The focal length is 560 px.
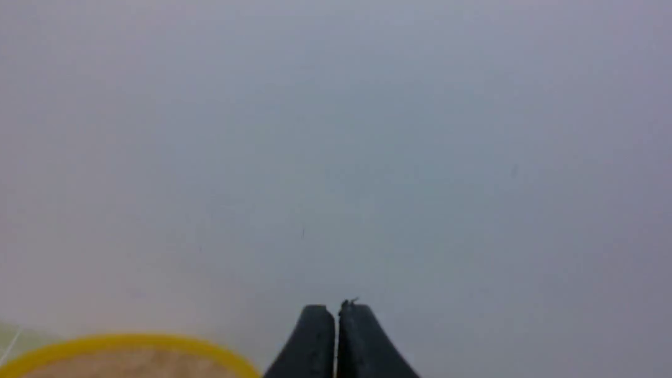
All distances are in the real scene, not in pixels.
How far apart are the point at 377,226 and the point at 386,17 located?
0.231m

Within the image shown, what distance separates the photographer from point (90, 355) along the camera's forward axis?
0.614 m

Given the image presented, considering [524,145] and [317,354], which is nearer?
[317,354]

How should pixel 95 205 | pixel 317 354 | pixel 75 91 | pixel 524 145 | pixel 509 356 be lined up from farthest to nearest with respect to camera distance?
pixel 509 356
pixel 524 145
pixel 95 205
pixel 75 91
pixel 317 354

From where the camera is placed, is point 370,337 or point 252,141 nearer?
point 370,337

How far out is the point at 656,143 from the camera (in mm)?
668

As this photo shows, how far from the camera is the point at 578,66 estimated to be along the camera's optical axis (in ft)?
2.044

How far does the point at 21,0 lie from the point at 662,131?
0.693 metres

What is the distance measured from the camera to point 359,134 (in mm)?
611

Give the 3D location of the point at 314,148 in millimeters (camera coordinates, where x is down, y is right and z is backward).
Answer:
(-44, -23, -609)

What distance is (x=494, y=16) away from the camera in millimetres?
593

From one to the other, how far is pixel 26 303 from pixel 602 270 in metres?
0.692

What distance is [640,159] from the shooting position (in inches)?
26.49

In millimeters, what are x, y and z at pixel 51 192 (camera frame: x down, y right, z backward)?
(4, -296, -581)

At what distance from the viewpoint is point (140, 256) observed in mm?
621

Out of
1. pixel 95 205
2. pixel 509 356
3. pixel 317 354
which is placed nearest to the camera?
pixel 317 354

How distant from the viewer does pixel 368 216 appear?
0.645m

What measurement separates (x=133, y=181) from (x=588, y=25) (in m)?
0.510

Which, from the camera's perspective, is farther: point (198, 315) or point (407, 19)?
point (198, 315)

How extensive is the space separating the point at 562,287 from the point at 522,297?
0.174ft

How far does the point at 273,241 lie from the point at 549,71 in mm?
358

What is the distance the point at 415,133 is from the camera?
620mm

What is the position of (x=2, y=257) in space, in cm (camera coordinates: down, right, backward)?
(7.3, -35.8, -59.7)
